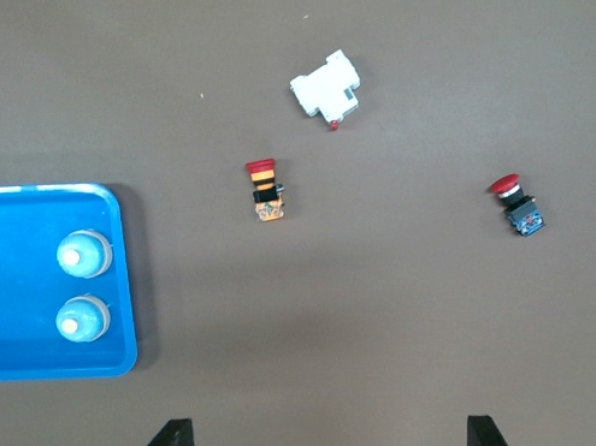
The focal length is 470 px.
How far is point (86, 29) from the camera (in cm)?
59.2
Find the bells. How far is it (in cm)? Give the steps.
Location: (82, 253)
Edges: (84, 230), (84, 278)
Span in pixels = 278 − 230 = 48 px
Actual span ≈ 6.3 cm
Distance = focal length × actual span ÷ span in pixels = 470 × 6.3 ÷ 48 = 61.7 cm
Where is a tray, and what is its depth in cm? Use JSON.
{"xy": [46, 191], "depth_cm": 59.8}
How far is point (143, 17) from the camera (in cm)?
58.8
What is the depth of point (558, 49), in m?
0.589
